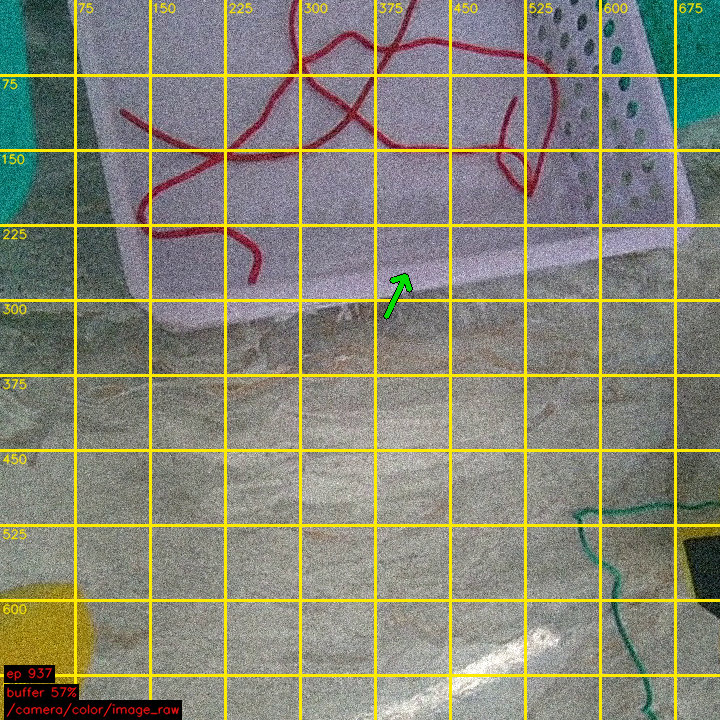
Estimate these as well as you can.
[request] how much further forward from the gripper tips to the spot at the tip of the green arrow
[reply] About 0.171 m
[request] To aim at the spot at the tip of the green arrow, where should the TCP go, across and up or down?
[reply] 0.000 m right, 0.002 m up
